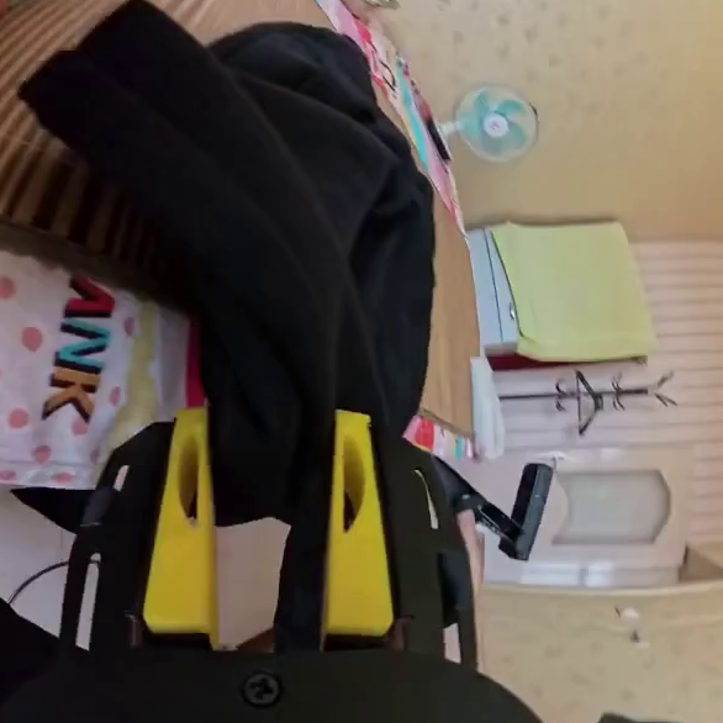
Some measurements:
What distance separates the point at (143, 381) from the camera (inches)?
5.5 inches
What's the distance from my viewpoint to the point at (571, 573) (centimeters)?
187.5 centimeters
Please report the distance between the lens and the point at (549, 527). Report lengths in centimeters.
204.7 centimeters
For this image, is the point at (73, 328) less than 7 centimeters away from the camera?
No
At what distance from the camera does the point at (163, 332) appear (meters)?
0.150 meters
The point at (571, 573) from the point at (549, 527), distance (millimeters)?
363 millimeters
